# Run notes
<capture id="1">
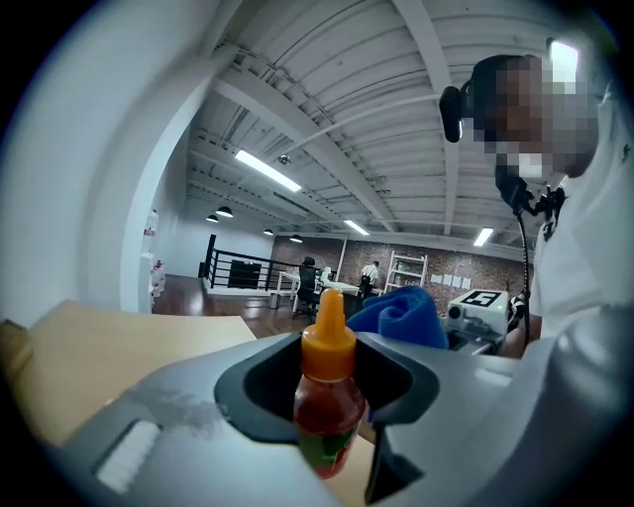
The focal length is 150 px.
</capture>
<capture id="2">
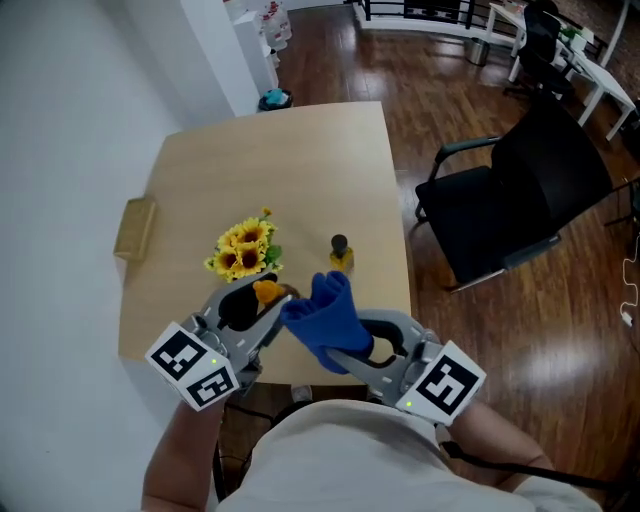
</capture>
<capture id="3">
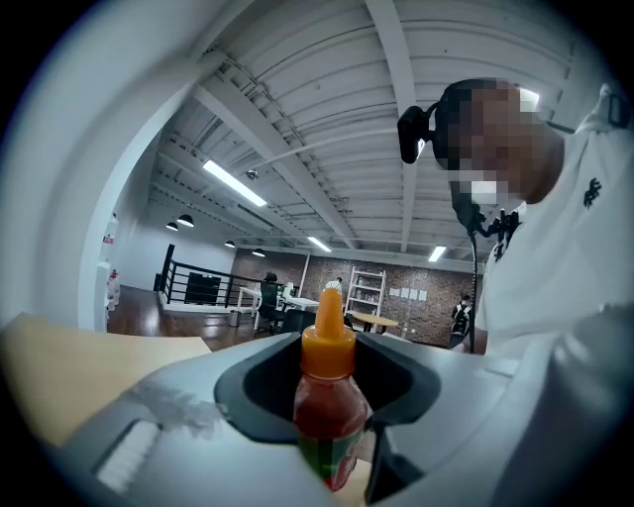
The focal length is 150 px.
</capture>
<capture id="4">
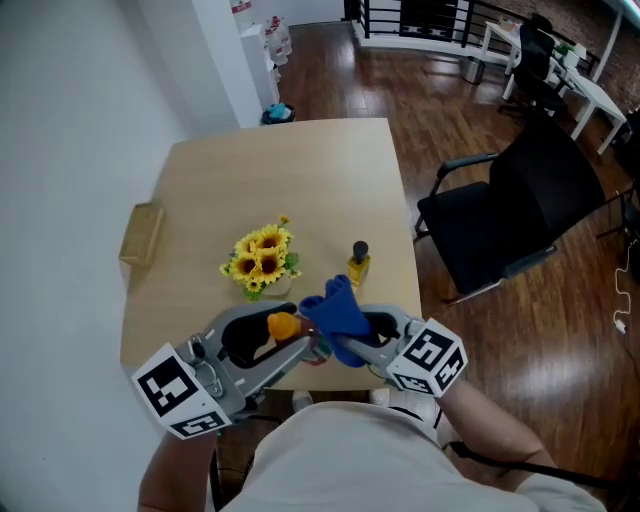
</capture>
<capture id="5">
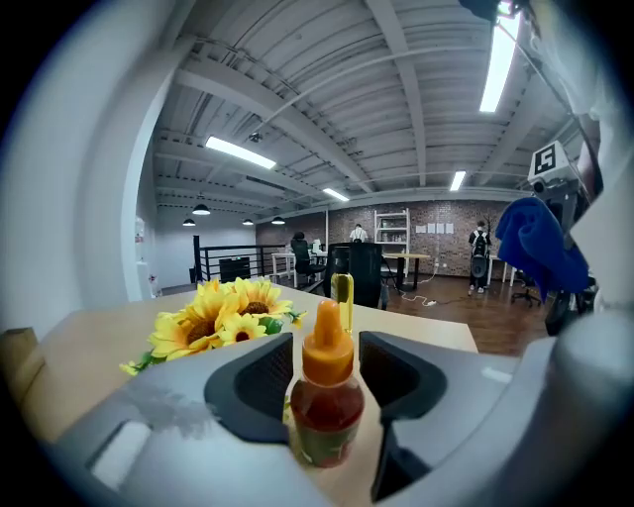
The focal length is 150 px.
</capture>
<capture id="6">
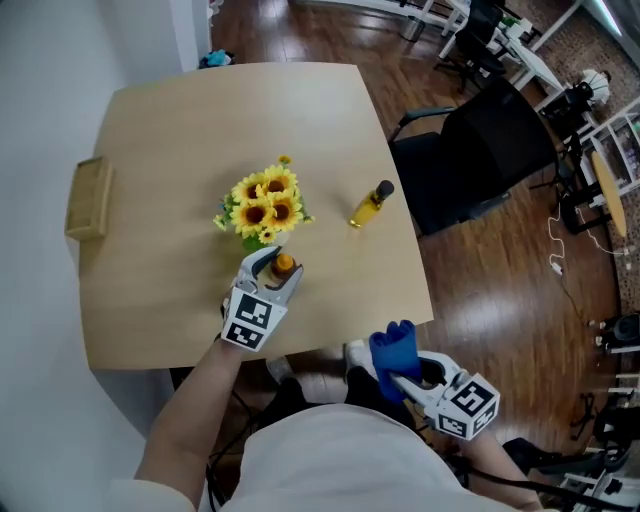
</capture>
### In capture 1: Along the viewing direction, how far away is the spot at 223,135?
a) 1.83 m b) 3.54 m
a

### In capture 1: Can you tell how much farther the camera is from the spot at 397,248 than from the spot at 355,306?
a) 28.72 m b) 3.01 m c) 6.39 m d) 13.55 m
b

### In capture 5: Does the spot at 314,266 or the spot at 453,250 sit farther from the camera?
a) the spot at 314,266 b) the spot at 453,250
b

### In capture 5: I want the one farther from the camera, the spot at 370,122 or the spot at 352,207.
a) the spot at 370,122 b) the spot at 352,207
b

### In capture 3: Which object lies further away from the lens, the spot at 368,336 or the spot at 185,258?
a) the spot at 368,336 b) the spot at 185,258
b

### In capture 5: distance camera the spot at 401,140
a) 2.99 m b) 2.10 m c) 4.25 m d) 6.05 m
b

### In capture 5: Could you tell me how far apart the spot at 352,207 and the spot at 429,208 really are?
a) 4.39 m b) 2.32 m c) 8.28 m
b

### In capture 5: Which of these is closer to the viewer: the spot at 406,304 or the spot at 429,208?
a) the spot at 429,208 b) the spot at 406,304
b

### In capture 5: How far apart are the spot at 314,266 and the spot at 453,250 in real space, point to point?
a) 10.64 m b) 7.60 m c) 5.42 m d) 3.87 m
d

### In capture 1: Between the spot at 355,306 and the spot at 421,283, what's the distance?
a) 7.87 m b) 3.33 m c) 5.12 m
b

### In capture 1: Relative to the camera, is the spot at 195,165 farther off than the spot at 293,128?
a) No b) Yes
b

